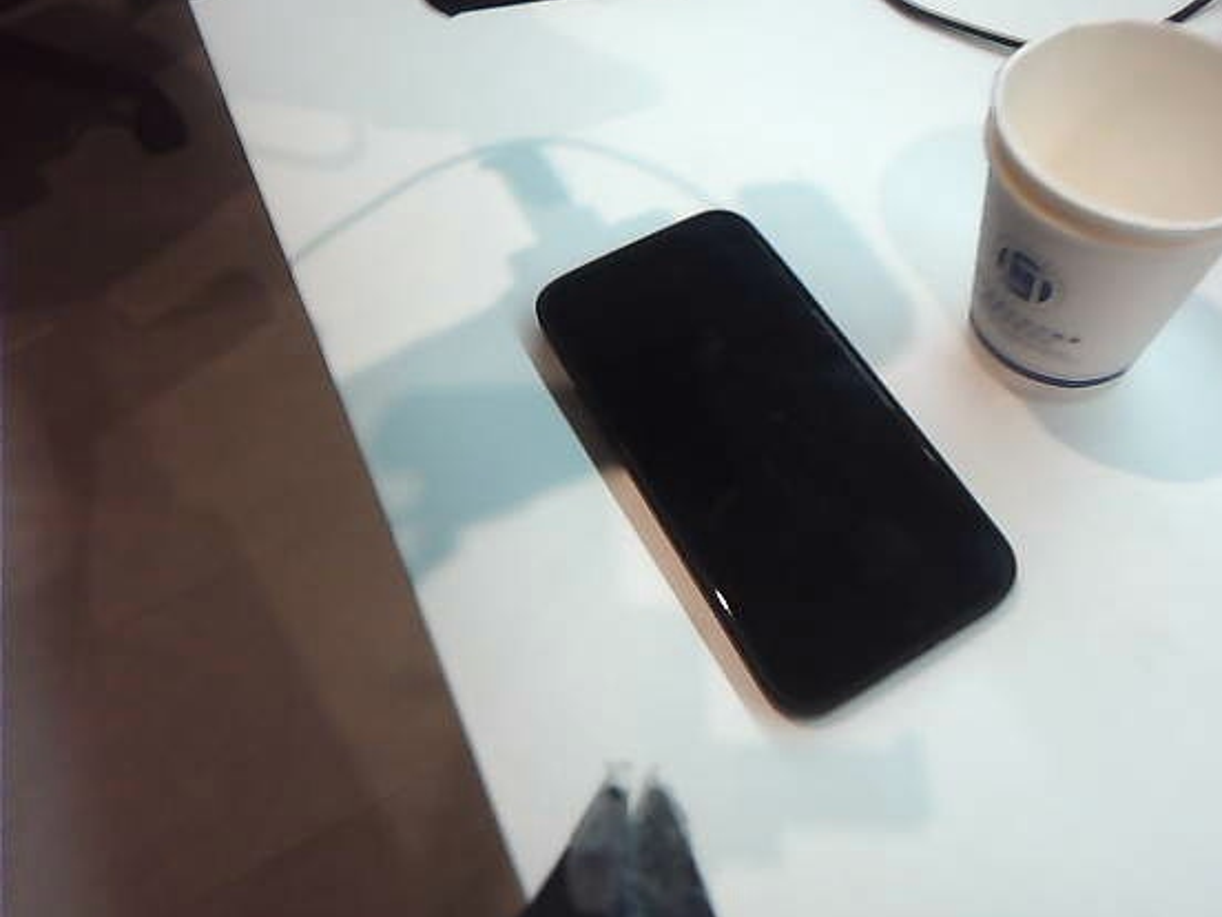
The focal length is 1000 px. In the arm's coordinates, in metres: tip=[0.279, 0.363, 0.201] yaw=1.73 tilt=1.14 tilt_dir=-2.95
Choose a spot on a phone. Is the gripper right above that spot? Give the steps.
Phone: at (771, 452)
Spot straight below the gripper: below the picture
Gap right in the picture ≈ 0.010 m
Gap up in the picture ≈ 0.133 m
Picture right, in the arm's axes = (cos(yaw), sin(yaw)) = (cos(1.73), sin(1.73)) = (-0.159, 0.987)
Picture up, in the arm's axes = (-sin(yaw), cos(yaw)) = (-0.987, -0.159)
Move = gap right × picture right + gap up × picture up = 0.010 × (-0.159, 0.987) + 0.133 × (-0.987, -0.159) = (-0.133, -0.011) m
Goal = tip + move = (0.279, 0.363) + (-0.133, -0.011) = (0.146, 0.352) m
Length of the move = √((-0.133)² + (-0.011)²) = 0.133 m
Lined up (within 0.02 m)? 0.133 ≥ 0.02, so no
